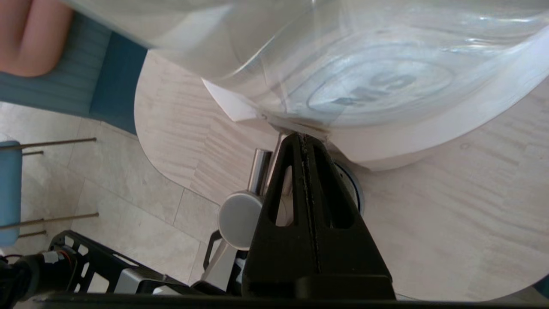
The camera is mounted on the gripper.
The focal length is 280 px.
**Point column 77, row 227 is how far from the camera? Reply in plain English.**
Depth: 1.68 m.

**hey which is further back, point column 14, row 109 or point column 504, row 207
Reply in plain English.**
I think point column 14, row 109.

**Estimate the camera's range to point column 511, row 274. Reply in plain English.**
Looks like 0.29 m.

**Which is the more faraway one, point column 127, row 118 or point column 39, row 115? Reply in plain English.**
Point column 39, row 115 is more distant.

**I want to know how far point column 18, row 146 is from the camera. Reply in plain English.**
Somewhere near 1.30 m.

